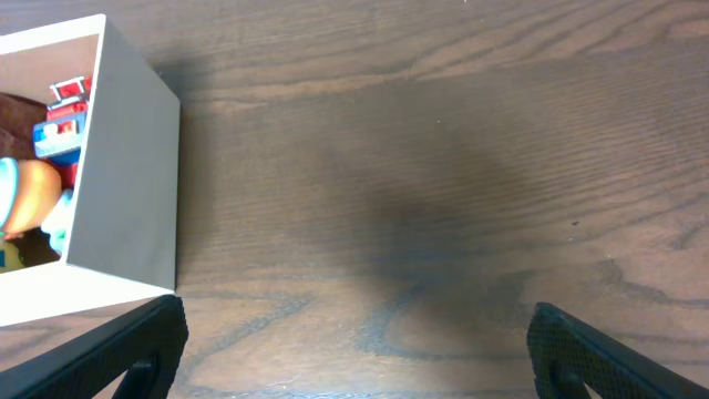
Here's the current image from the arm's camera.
> dist the point at (43,222) to the point at (358,243) (cm)?
Approx. 22.1 cm.
> dist the point at (435,83) to the point at (462,151) (cm)?
Approx. 7.2 cm.
> dist the point at (288,255) to the point at (109,52) (cm)?
Approx. 19.2 cm.
> Checking: how far is the point at (43,222) from my camera right now (cm)?
Approx. 24.7 cm.
